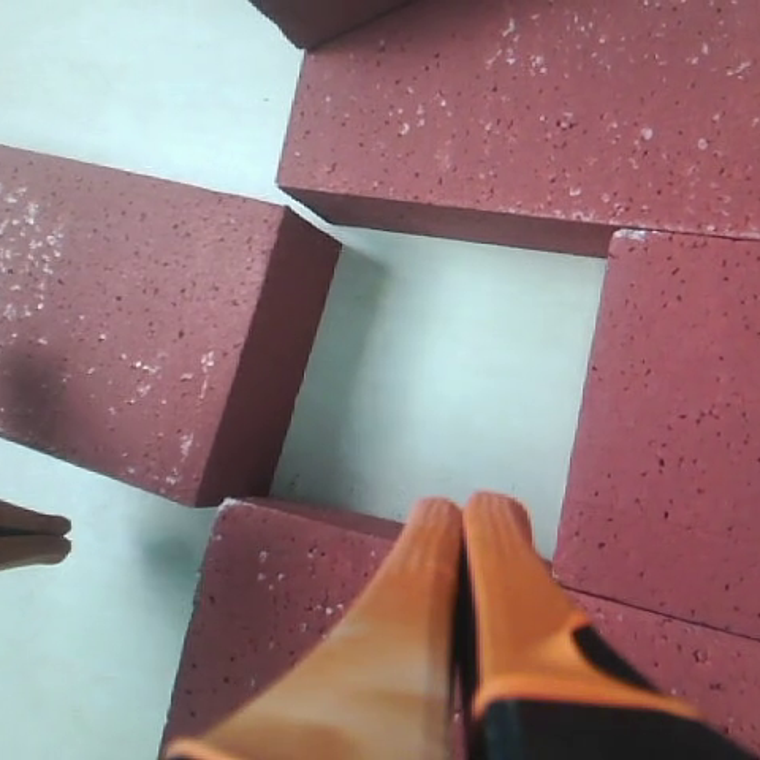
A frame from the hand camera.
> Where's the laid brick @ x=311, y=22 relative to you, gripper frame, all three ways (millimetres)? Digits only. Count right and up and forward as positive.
(-58, 83, 225)
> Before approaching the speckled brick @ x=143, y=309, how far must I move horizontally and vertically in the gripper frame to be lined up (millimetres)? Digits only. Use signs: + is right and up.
(-127, -24)
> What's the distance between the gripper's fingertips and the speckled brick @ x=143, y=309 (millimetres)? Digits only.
236
